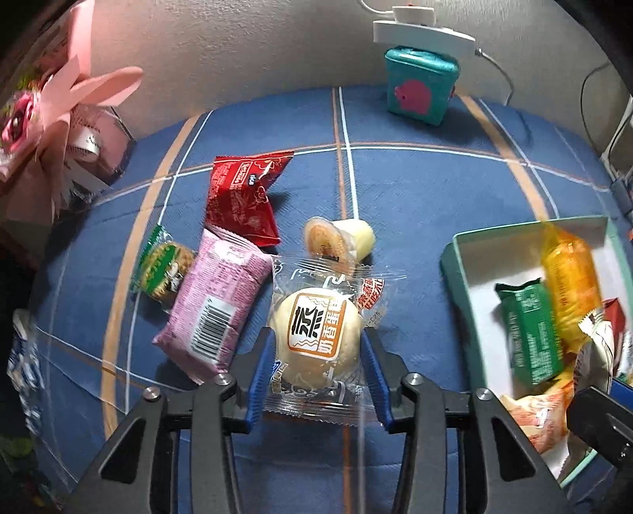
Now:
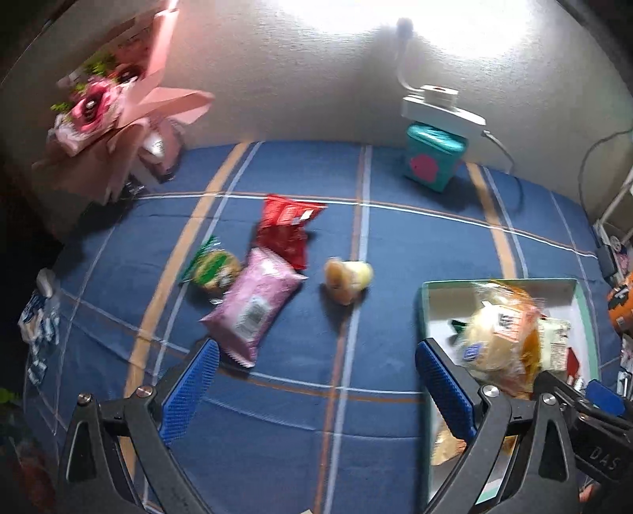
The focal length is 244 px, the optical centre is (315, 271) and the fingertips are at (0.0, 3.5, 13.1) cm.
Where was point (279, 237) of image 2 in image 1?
[234, 207]
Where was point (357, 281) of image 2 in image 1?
[354, 246]
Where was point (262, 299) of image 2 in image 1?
[221, 299]
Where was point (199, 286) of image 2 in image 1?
[149, 295]
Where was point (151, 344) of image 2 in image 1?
[116, 377]
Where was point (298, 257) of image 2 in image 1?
[266, 229]
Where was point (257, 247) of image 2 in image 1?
[205, 227]
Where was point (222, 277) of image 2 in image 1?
[171, 277]
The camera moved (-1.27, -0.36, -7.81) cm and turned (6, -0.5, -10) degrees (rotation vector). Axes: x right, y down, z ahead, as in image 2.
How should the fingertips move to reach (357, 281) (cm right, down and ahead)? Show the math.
Match in image 1: (354, 246)
Lens distortion: small
With the camera's turn undone = (354, 246) rotated by (-6, 0.5, 10) degrees = (358, 279)
Parallax in y = 279 - 281 = -2 px, too small to triangulate
Depth by eye ≈ 22.3 cm
Right of the camera = (x - centre x) * depth / focal length = (357 - 315) * 22.3 / 244 = 3.8 cm
Down from the camera = (y - centre y) * depth / focal length = (281 - 271) * 22.3 / 244 = 0.9 cm
Offset = (right, down, depth) - fingertips = (3.8, 0.9, 22.3) - (0.0, 3.5, 13.1) = (3.8, -2.6, 9.2) cm
Between the fingers? no
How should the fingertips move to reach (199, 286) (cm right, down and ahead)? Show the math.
Match in image 1: (149, 295)
Lens distortion: too large to triangulate
Depth by eye ≈ 24.5 cm
Right of the camera ≈ -12.6 cm
Down from the camera ≈ 1.6 cm
Offset = (right, down, depth) - fingertips = (-12.6, 1.6, 24.5) - (0.0, 3.5, 13.1) = (-12.6, -1.9, 11.4) cm
Between the fingers? no
